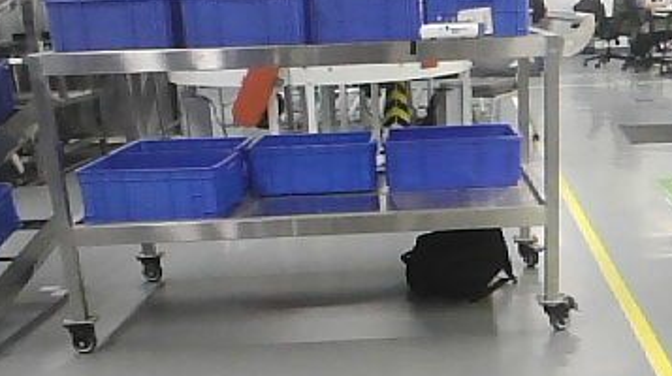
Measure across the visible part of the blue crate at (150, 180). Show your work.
True size ≈ 46.7 cm
Endpoints: (82, 184), (245, 176)
Size in the image = √((245 - 82)² + (184 - 176)²) = 163 px
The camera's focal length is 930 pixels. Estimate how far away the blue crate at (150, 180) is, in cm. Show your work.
Distance = focal length · true size / size in the image = 930 · 46.7 / 163 = 266.4 cm
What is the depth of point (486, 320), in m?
2.785
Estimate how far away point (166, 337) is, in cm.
276.0
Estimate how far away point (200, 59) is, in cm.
245.3
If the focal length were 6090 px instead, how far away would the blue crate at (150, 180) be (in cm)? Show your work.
Distance = focal length · true size / size in the image = 6090 · 46.7 / 163 = 1744.8 cm
